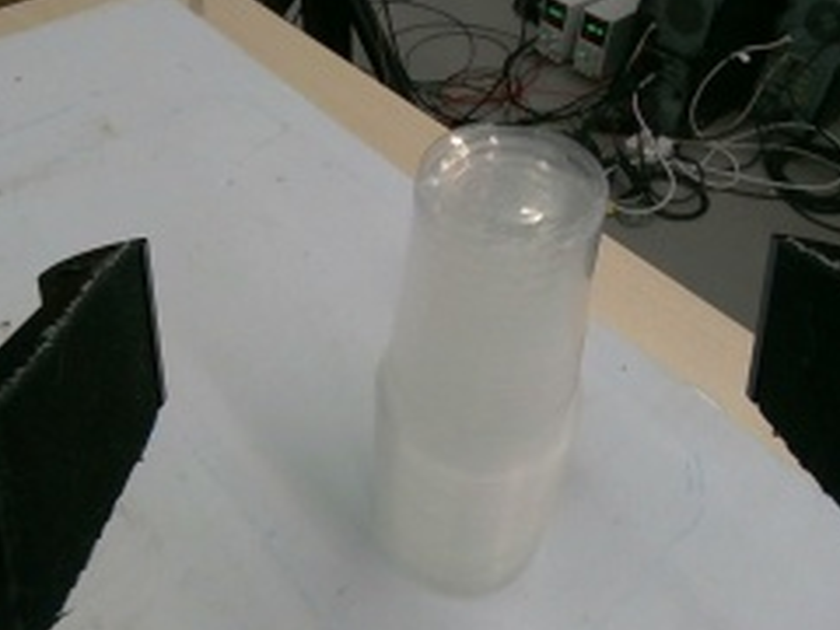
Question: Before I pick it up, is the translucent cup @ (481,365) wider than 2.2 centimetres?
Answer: Yes

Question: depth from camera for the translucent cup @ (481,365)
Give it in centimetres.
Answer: 20.6

